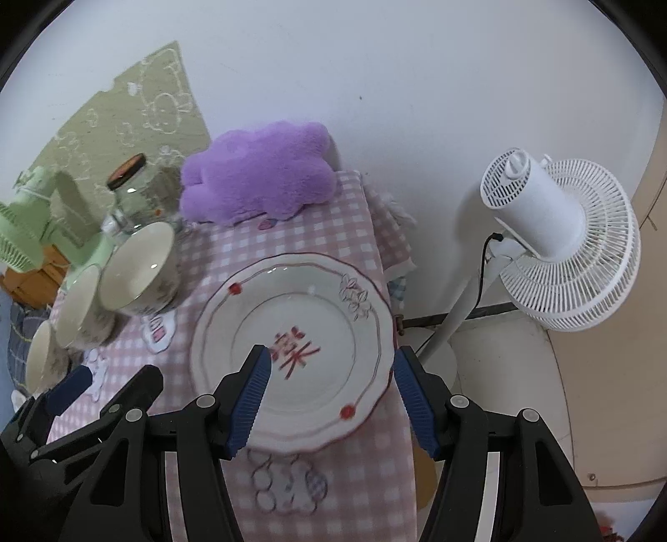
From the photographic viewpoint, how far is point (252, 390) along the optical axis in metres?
0.09

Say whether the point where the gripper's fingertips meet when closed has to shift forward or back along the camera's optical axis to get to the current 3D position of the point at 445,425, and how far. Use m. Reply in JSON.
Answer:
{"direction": "back", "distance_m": 0.061}

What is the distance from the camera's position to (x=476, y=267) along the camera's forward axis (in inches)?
24.59

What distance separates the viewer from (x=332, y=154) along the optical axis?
360 millimetres

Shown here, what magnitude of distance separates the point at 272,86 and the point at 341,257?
25.3cm

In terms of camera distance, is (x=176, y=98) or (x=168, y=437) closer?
(x=168, y=437)

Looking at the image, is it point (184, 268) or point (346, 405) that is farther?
point (184, 268)

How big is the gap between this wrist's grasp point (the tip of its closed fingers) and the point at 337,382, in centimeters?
8.5

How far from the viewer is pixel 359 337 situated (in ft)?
0.69

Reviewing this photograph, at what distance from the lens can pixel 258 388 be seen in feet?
0.32

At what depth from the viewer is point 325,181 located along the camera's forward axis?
0.30m

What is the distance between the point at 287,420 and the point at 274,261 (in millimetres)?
146

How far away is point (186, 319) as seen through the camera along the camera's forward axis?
259 millimetres

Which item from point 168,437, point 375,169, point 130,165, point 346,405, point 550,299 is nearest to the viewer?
point 168,437

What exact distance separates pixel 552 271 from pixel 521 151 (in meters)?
0.17

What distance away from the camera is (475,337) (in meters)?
0.90

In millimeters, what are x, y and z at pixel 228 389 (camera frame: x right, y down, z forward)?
(-37, 37, 82)

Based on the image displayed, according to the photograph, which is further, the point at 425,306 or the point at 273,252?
the point at 425,306

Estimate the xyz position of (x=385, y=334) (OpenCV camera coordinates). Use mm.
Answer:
(41, 37, 191)

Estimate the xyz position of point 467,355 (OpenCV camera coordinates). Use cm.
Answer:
(53.1, 26.8, 87.2)

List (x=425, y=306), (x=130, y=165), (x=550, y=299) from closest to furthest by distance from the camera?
(x=130, y=165) < (x=550, y=299) < (x=425, y=306)

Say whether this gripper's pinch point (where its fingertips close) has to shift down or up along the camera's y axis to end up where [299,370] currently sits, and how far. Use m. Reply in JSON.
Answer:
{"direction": "down", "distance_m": 0.036}

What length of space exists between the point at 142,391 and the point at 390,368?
0.529ft

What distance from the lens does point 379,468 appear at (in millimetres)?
160

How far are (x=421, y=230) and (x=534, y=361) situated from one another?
2.742 ft

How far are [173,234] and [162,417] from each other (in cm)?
23.1

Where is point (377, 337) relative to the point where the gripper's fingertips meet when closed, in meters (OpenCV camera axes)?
(0.034, 0.003, 0.065)
